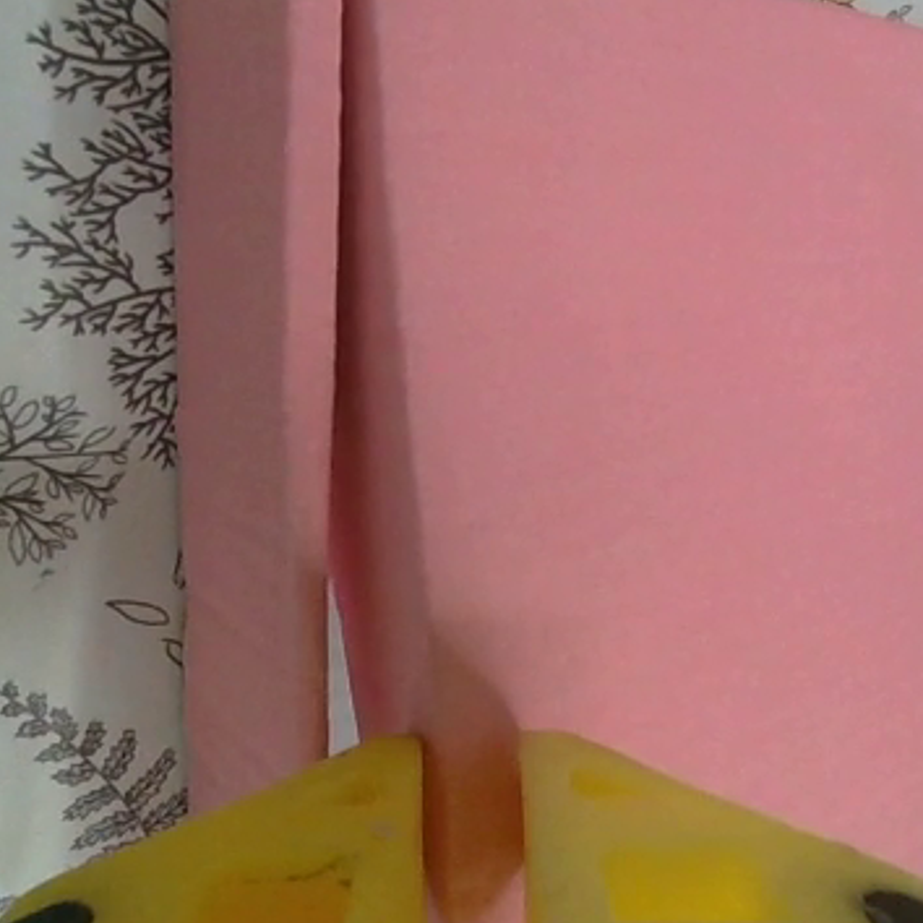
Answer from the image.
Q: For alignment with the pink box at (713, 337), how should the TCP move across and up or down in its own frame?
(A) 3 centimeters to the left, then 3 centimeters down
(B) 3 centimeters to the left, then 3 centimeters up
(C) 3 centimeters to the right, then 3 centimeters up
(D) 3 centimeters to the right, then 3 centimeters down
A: C
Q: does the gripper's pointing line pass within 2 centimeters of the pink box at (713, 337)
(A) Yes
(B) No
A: B
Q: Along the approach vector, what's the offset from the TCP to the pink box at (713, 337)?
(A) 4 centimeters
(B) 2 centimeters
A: A
